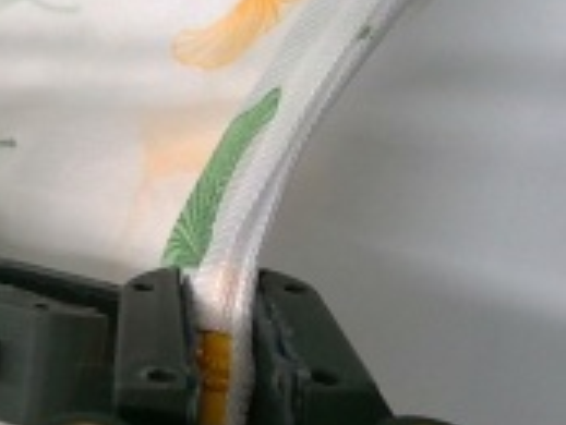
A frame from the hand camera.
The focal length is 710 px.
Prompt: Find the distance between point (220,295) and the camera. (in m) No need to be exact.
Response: 0.10 m.

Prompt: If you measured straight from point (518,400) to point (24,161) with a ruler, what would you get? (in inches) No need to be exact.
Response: 6 in.

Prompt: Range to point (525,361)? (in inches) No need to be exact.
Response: 6 in.

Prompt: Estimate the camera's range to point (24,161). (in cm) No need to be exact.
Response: 22 cm.

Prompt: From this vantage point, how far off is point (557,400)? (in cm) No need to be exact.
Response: 15 cm.

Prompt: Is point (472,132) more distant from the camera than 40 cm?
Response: No.

